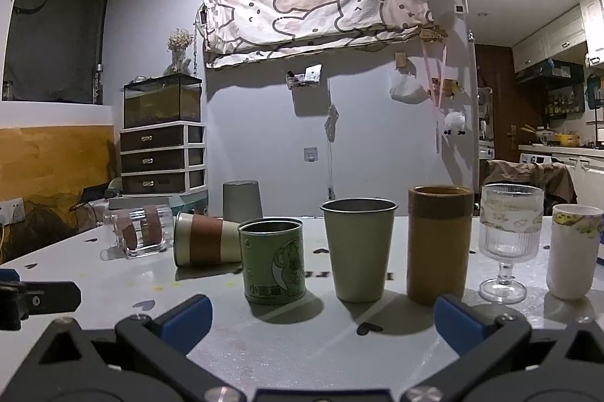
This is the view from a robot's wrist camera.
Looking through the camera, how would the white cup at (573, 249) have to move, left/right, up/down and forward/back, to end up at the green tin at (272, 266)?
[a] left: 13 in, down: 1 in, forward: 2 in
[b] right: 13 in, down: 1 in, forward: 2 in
[a] left: 13 in, down: 1 in, forward: 2 in
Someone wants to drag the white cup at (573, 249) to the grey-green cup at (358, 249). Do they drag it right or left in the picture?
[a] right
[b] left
[b] left
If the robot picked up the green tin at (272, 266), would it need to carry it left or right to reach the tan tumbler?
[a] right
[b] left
[a] right
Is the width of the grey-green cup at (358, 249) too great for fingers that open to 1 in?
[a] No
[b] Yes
[b] Yes
